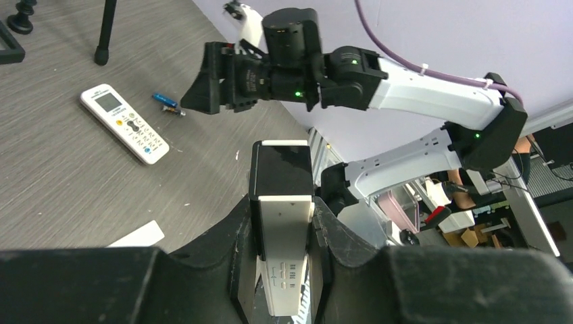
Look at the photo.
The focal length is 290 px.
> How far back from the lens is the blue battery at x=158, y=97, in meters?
Approximately 0.502 m.
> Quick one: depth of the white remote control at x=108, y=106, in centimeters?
Approximately 41.0 cm.
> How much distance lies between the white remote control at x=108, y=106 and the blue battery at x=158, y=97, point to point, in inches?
Approximately 4.0 in.
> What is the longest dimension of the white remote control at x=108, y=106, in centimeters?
Approximately 13.1 cm.
